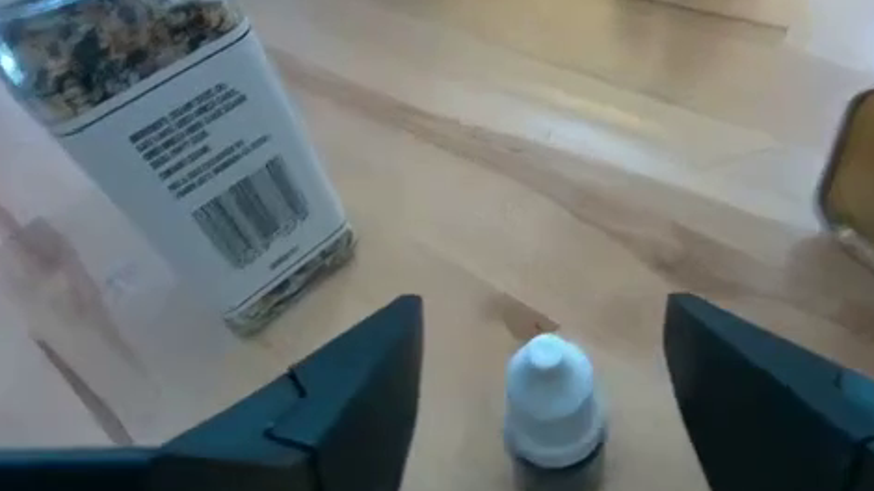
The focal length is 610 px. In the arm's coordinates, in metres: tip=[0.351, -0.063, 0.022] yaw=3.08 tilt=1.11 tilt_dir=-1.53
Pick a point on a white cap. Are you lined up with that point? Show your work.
White cap: at (555, 424)
Where the gripper would land if it went straight down: (580, 411)
Error right in the image: about -0.002 m
Error up in the image: about -0.018 m
Image right, in the arm's axes = (cos(yaw), sin(yaw)) = (cos(3.08), sin(3.08)) = (-0.998, 0.062)
Image up, in the arm's axes = (-sin(yaw), cos(yaw)) = (-0.062, -0.998)
Move = error right * image right + error up * image up = -0.002 * (-0.998, 0.062) + (-0.018) * (-0.062, -0.998) = (0.003, 0.018) m
Goal = tip + move = (0.351, -0.063) + (0.003, 0.018) = (0.354, -0.045) m
Length of the move = sqrt(0.003^2 + 0.018^2) = 0.018 m
Lined up (within 0.02 m)? 0.018 < 0.02, so yes
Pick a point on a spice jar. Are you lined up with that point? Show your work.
Spice jar: at (108, 25)
Where the gripper would land if it went straight down: (580, 411)
Error right in the image: about -0.068 m
Error up in the image: about 0.036 m
Image right, in the arm's axes = (cos(yaw), sin(yaw)) = (cos(3.08), sin(3.08)) = (-0.998, 0.062)
Image up, in the arm's axes = (-sin(yaw), cos(yaw)) = (-0.062, -0.998)
Move = error right * image right + error up * image up = -0.068 * (-0.998, 0.062) + 0.036 * (-0.062, -0.998) = (0.066, -0.040) m
Goal = tip + move = (0.351, -0.063) + (0.066, -0.040) = (0.417, -0.103) m
Length of the move = sqrt(0.066^2 + (-0.040)^2) = 0.077 m
Lined up (within 0.02 m)? 0.077 >= 0.02, so no
